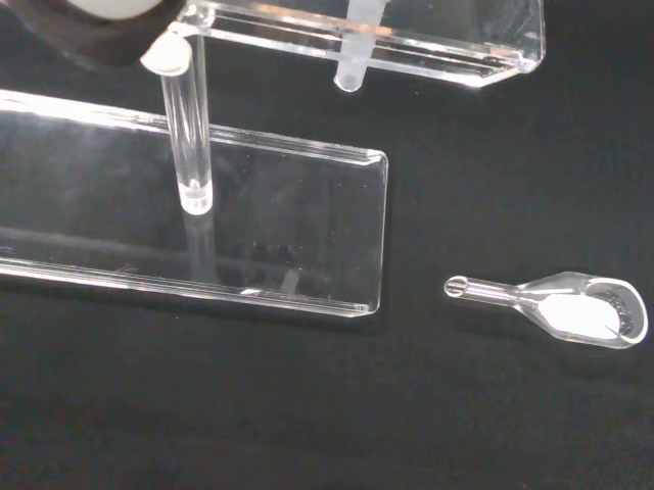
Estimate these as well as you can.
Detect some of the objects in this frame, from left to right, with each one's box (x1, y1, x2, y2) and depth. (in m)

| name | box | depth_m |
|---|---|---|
| clear acrylic rack | [0, 0, 545, 316] | 0.323 |
| translucent plastic tube | [142, 33, 213, 215] | 0.181 |
| clear glass scoop | [445, 273, 648, 349] | 0.331 |

